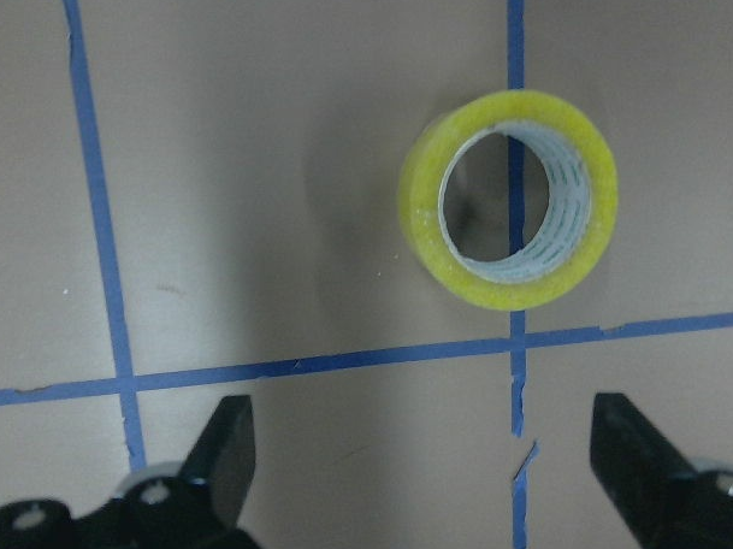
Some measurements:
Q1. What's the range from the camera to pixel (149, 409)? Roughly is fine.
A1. 34 centimeters

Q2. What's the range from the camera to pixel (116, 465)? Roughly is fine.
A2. 35 centimeters

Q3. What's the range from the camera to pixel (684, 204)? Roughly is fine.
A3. 35 centimeters

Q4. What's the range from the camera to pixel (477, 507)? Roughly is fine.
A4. 37 centimeters

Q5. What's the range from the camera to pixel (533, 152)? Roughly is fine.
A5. 33 centimeters

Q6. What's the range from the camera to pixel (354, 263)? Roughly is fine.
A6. 34 centimeters

